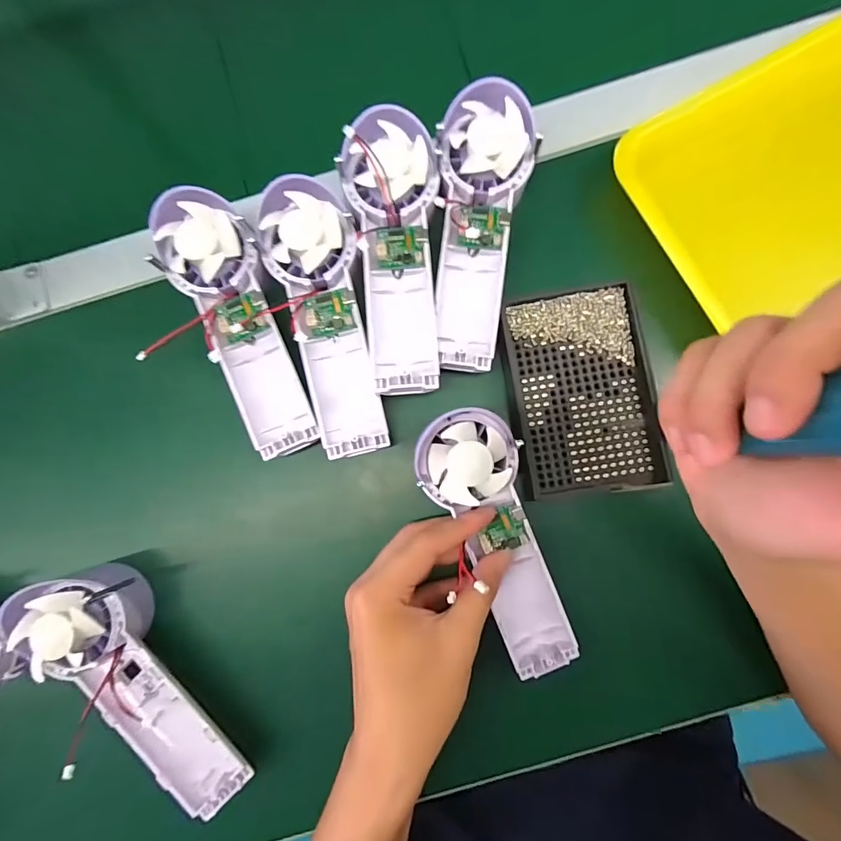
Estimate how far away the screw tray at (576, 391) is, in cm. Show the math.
Edges: (566, 293), (607, 491)
Real size ≈ 13.5 cm
Apparent size = √((607 − 566)² + (491 − 293)²) = 202 px
Focal length ≈ 420 px
Distance from the camera = focal length × real size / apparent size = 420 × 13.5 / 202 = 28.1 cm
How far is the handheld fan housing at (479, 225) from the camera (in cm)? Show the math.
Edges: (488, 77), (486, 373)
Real size ≈ 19.2 cm
Apparent size = √((488 − 486)² + (373 − 77)²) = 296 px
Distance from the camera = focal length × real size / apparent size = 420 × 19.2 / 296 = 27.2 cm
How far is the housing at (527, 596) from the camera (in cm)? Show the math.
Edges: (443, 415), (567, 665)
Real size ≈ 17.3 cm
Apparent size = √((567 − 443)² + (665 − 415)²) = 279 px
Distance from the camera = focal length × real size / apparent size = 420 × 17.3 / 279 = 26.0 cm
